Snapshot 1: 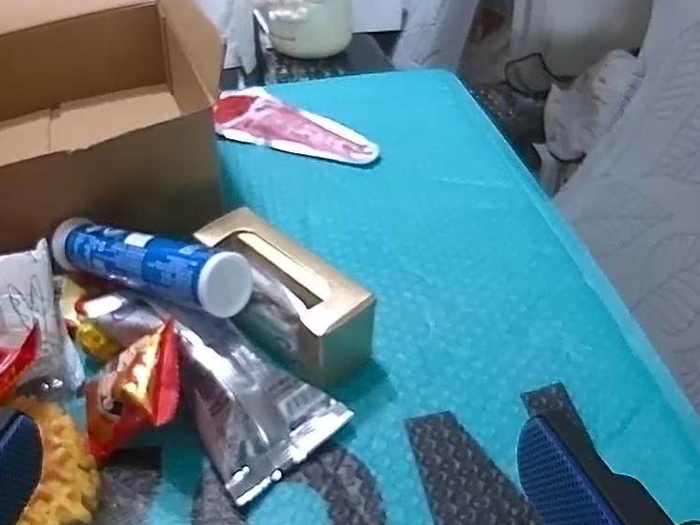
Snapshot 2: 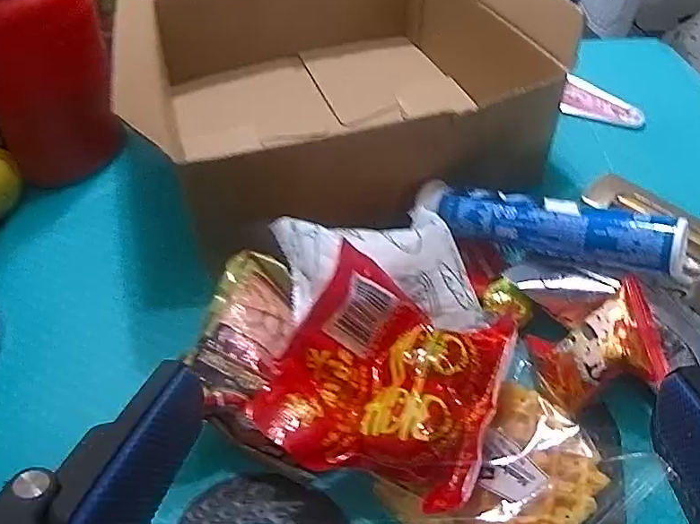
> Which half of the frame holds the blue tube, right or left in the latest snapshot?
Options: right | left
right
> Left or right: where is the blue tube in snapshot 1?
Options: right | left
left
